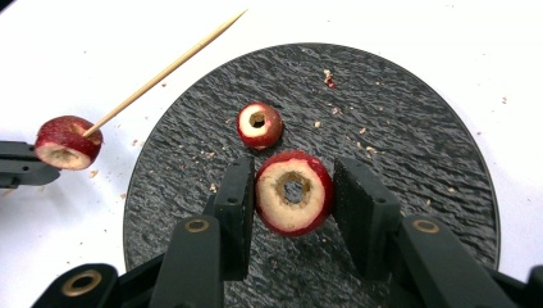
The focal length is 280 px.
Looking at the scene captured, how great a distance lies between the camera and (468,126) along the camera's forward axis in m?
0.170

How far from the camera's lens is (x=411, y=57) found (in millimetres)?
192

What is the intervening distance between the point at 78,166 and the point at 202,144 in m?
0.075

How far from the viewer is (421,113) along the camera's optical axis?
0.523ft

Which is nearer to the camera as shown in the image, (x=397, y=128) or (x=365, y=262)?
(x=365, y=262)

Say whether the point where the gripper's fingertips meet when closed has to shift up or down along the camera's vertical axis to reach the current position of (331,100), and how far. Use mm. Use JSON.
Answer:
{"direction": "up", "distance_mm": 41}

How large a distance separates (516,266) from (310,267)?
4.20 inches

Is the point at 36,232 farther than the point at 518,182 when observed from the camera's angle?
Yes

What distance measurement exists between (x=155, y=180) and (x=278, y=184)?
0.124m

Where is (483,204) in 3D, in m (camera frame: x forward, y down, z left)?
(0.136, 0.025, -0.105)

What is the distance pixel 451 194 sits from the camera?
144 mm

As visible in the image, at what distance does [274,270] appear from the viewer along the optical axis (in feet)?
0.529

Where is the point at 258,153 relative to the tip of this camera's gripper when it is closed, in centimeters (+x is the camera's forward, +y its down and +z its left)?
(7.3, -0.7, 1.7)

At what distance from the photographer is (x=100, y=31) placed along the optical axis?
27.8 centimetres

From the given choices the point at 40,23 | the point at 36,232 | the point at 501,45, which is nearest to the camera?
the point at 501,45

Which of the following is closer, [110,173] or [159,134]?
[159,134]

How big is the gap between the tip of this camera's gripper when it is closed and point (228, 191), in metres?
0.043

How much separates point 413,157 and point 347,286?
0.080 m

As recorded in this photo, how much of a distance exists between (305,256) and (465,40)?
178mm

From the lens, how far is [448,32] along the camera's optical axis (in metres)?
0.192

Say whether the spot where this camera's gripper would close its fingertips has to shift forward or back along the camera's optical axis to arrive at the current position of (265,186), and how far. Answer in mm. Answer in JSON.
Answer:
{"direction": "back", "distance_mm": 20}

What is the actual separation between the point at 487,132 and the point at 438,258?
0.499 feet

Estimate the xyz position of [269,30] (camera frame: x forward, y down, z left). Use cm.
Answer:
(22.8, -10.1, 0.1)

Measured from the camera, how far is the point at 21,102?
0.890 ft

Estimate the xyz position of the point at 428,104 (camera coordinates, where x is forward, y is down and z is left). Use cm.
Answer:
(15.9, -2.8, -9.0)

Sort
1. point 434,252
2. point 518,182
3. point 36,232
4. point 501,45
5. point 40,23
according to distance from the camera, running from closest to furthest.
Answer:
point 434,252 < point 518,182 < point 501,45 < point 36,232 < point 40,23

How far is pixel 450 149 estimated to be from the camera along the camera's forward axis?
149 mm
